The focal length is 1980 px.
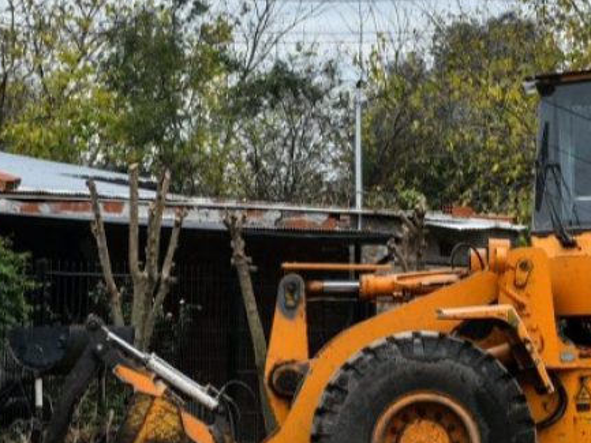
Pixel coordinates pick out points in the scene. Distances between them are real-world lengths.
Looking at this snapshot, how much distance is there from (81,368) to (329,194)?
1111 inches

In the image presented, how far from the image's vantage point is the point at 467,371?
42.5ft

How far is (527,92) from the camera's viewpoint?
1478cm

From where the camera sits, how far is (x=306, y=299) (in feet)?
45.1

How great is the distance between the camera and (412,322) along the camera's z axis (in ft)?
44.9

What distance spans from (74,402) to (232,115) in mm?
24998

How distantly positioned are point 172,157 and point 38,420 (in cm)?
1960

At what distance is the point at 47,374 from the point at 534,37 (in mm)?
19089

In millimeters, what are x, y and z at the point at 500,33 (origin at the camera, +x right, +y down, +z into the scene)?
(3523, -3241, 34003)

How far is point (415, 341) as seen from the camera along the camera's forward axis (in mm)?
13014

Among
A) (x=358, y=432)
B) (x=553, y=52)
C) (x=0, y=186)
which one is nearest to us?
(x=358, y=432)

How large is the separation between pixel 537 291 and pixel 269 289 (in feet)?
39.4

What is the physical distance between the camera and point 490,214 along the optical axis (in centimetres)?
3359

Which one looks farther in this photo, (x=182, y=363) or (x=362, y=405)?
(x=182, y=363)

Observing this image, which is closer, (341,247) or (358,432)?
(358,432)

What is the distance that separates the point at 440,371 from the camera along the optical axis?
42.4ft

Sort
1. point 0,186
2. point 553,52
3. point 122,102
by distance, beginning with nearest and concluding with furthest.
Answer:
point 0,186
point 553,52
point 122,102

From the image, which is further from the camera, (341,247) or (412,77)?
(412,77)

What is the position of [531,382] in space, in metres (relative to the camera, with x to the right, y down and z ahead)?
(1.62, 1.11, 13.56)

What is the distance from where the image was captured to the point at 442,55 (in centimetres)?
3930

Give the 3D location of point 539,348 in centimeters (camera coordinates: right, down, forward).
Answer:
(167, 87, 1347)

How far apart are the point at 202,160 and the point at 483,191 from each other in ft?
19.2

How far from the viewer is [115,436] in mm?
12728
